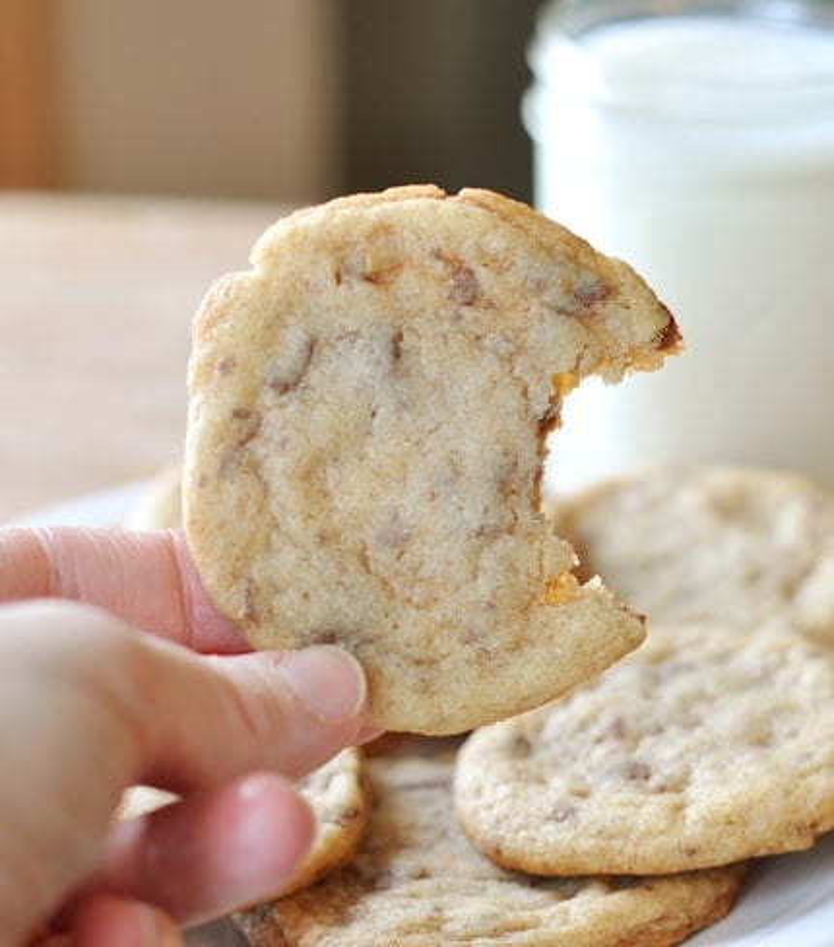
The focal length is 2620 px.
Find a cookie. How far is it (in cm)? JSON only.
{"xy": [410, 447], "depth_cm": 36.6}
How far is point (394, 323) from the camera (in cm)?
36.5
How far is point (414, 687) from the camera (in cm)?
36.5
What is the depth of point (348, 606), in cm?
36.6
